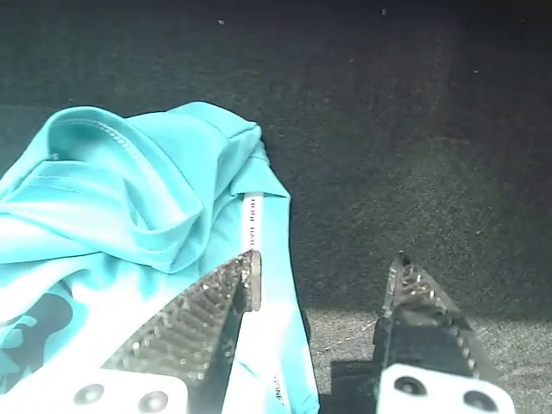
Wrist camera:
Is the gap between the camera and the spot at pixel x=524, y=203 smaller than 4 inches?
no

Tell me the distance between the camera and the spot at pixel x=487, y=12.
The spot at pixel x=487, y=12 sits about 8.4 inches away.

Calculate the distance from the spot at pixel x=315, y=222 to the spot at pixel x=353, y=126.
2.3 inches or so.

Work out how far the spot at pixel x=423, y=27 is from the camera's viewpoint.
Depth: 8.5 inches.

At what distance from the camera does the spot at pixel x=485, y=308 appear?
Depth: 8.6 inches.

